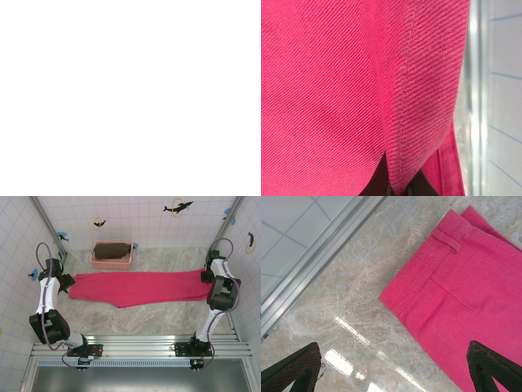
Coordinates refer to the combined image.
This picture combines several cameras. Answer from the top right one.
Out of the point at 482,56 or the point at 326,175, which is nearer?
the point at 326,175

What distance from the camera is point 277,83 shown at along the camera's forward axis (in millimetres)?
89

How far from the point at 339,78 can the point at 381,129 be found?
0.037 metres

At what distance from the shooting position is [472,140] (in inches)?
7.21

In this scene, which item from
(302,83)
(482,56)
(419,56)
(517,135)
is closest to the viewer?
(419,56)

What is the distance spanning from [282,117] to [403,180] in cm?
7.4

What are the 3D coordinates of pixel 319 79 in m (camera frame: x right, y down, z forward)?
(-0.038, -0.010, 0.088)

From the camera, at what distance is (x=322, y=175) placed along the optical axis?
3.97 inches

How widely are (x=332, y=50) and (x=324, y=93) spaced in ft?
0.076

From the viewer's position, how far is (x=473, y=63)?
0.515 feet

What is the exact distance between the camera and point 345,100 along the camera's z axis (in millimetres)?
90

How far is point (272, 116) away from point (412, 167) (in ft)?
0.268

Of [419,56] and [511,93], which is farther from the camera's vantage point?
[511,93]

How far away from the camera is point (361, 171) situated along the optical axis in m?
0.103

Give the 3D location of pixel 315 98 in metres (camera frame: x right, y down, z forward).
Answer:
(-0.041, 0.000, 0.089)

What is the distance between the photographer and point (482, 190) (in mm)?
213

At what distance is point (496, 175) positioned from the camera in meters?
0.210
